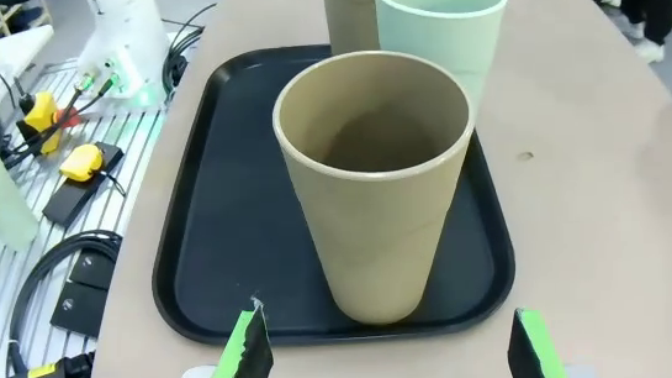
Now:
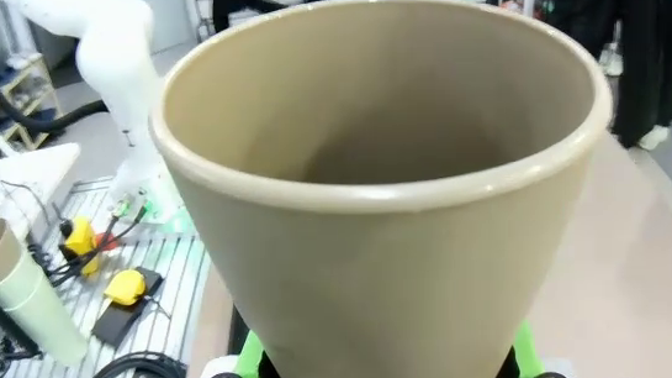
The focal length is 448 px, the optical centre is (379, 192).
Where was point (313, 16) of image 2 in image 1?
moved
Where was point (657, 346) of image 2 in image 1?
[671, 254]
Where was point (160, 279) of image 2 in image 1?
[120, 154]
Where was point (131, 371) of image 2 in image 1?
[78, 252]
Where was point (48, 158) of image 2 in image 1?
[20, 42]
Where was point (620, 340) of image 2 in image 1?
[630, 240]
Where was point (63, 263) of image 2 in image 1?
[22, 143]
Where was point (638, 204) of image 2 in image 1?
[650, 103]
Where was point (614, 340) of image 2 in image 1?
[623, 239]
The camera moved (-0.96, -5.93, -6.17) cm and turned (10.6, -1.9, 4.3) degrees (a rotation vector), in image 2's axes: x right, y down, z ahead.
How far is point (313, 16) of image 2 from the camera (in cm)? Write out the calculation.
Same point in image 1: it moved, so can't triangulate
Depth ≈ 10.3 cm
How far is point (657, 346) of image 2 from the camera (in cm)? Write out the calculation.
Same point in image 1: (671, 254)
Lens distortion: too large to triangulate
Depth ≈ 35.7 cm
